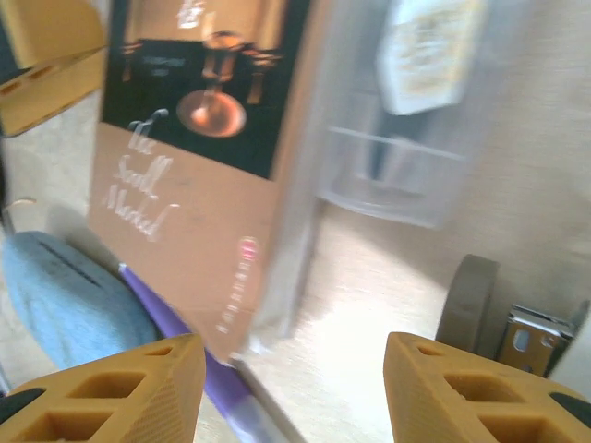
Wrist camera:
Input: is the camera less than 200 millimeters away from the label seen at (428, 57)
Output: Yes.
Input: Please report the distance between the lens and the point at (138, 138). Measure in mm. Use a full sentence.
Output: In camera coordinates, the point at (138, 138) has a depth of 167 millimeters.
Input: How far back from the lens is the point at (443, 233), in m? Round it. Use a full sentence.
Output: The distance from the camera to the point at (443, 233) is 0.11 meters.
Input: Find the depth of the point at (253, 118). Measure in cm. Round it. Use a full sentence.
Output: Along the camera's viewing axis, the point at (253, 118) is 12 centimeters out.
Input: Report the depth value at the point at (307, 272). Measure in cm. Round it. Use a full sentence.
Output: The point at (307, 272) appears at a camera distance of 14 centimeters.
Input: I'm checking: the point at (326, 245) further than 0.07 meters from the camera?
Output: Yes.
